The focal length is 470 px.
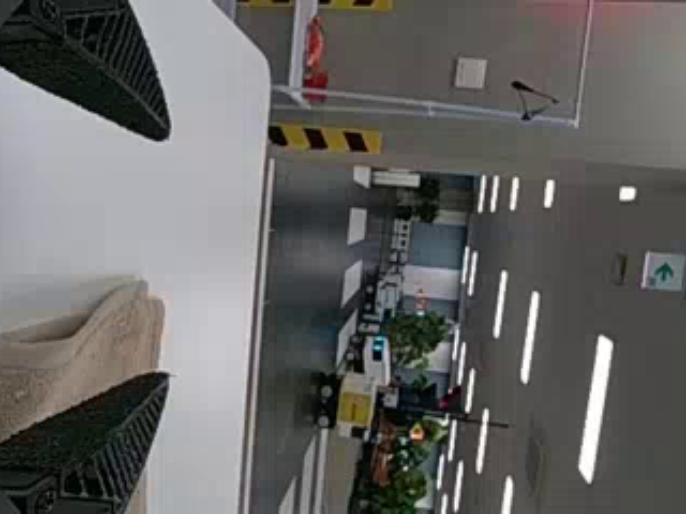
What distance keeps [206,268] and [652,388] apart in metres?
3.548

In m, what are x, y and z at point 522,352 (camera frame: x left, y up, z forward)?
(-2.636, -1.405, 6.759)

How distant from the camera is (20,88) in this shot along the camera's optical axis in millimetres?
249

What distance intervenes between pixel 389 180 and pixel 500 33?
7.260 m

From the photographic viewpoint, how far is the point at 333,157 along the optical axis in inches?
97.37

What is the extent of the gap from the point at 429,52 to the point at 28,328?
2.066 meters

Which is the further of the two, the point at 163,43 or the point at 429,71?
the point at 429,71

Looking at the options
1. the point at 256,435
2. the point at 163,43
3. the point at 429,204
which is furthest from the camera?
the point at 429,204

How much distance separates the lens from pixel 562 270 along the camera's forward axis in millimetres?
5249

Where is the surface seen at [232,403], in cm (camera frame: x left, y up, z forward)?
(14.0, -18.7, 59.3)

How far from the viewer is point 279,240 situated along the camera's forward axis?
3654 millimetres

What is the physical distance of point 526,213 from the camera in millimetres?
7334

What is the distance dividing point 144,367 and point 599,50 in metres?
2.181

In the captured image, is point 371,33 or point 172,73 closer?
point 172,73

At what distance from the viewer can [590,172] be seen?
2.218m

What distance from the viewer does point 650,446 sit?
3031 mm

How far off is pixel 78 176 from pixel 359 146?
190.8cm

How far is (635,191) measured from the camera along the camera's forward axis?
3.639m

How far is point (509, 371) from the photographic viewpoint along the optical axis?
731.8 centimetres

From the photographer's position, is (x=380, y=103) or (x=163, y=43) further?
(x=380, y=103)

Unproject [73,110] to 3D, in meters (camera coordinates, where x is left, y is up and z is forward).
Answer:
(0.165, 0.090, 0.287)

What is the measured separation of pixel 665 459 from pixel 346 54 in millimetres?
3078

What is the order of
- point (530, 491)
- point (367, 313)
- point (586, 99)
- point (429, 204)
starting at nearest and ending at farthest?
point (586, 99) < point (530, 491) < point (367, 313) < point (429, 204)
